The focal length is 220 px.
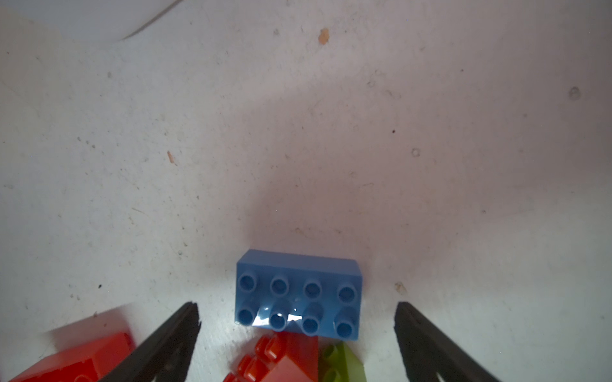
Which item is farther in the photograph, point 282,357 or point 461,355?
point 282,357

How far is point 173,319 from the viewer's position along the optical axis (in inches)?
3.06

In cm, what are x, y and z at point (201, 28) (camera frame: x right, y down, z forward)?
(-6.0, -8.8, 12.1)

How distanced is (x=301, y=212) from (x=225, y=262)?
0.055 metres

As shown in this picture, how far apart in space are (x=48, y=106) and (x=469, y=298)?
10.82 inches

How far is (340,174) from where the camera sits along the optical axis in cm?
12.2

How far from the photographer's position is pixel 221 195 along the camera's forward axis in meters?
0.127

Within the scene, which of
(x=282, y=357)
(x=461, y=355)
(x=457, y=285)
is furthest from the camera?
(x=457, y=285)

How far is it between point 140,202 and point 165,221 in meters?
0.020

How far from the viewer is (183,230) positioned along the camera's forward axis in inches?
5.11

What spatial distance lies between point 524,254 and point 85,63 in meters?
0.271

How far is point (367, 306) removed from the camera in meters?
0.126

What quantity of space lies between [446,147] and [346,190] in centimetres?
5.6

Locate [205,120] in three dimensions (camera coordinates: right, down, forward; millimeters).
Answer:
(-59, -39, 124)

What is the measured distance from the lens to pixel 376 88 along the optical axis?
0.388 ft

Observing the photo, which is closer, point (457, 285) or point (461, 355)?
point (461, 355)

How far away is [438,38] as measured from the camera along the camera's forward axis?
11.5 centimetres

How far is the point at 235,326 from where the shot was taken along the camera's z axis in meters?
0.132

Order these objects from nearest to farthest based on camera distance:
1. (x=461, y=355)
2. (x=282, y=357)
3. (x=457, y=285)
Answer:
(x=461, y=355), (x=282, y=357), (x=457, y=285)

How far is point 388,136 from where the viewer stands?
12.0 centimetres

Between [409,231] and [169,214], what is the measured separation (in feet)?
0.464

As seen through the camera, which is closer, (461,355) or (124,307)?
(461,355)

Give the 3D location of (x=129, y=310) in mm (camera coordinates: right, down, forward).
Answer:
(-116, 73, 136)
